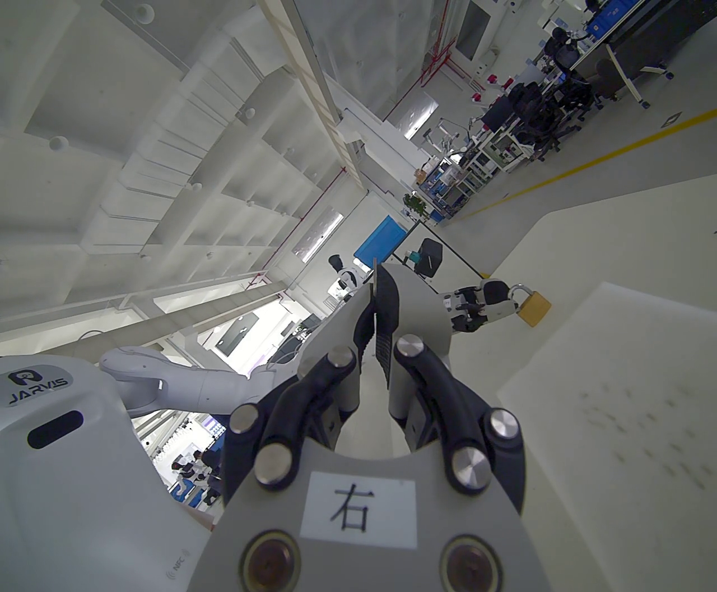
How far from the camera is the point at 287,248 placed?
229.76 inches

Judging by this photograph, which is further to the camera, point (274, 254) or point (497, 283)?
point (274, 254)

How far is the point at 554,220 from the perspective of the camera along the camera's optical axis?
1.843 ft

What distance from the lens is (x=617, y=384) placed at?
224 mm

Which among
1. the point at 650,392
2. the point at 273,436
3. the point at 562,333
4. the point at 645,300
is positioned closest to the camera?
the point at 273,436

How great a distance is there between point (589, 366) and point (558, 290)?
0.163 meters

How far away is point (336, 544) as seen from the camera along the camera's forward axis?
1.75 inches

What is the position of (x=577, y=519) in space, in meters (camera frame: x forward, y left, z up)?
(0.179, -0.160, -0.180)

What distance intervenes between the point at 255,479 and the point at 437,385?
5.0 cm

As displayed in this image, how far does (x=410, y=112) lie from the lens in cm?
566.6

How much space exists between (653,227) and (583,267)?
0.092 m

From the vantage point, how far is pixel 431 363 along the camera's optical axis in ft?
0.259

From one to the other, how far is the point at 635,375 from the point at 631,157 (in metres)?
2.635

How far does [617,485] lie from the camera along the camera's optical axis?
173 mm

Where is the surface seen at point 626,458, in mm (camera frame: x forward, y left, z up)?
(179, -196, -134)

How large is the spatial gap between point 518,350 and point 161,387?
0.646m

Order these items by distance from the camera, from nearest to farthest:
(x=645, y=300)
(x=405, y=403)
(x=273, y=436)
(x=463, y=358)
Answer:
(x=273, y=436) → (x=405, y=403) → (x=645, y=300) → (x=463, y=358)

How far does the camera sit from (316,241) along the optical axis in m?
5.805

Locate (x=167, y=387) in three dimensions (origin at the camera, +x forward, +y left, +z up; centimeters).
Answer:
(50.7, 38.3, -21.6)

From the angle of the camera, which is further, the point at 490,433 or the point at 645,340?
the point at 645,340

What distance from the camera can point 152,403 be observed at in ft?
1.670

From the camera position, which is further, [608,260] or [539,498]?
[608,260]

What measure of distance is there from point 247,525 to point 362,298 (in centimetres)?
8.1
